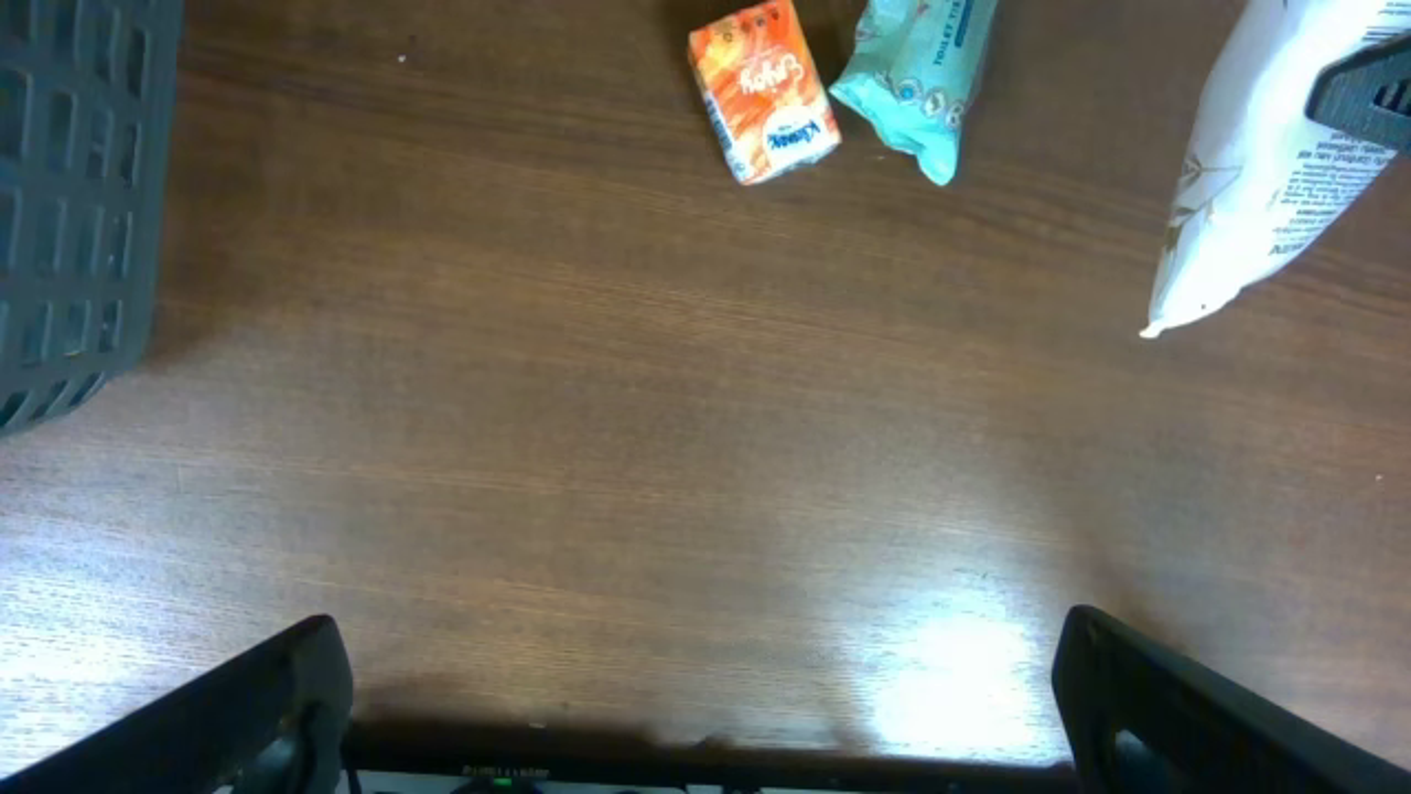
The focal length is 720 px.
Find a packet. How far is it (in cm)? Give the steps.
Location: (1275, 173)
Edges: (1188, 148), (1362, 190)
Size in the image = √((1362 - 1188)² + (190 - 148)²) = 179 px
Actual size ≈ 6.0 cm
Depth = focal length · actual size / size in the image = 720 · 6.0 / 179 = 24.1 cm
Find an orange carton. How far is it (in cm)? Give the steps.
Location: (752, 62)
Edges: (708, 112), (817, 71)
Size in the image = √((817 - 708)² + (112 - 71)²) = 116 px
Actual size ≈ 5.6 cm
Depth = focal length · actual size / size in the image = 720 · 5.6 / 116 = 34.8 cm
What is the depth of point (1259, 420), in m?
0.441
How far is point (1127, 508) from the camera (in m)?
0.434
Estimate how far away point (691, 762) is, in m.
0.411
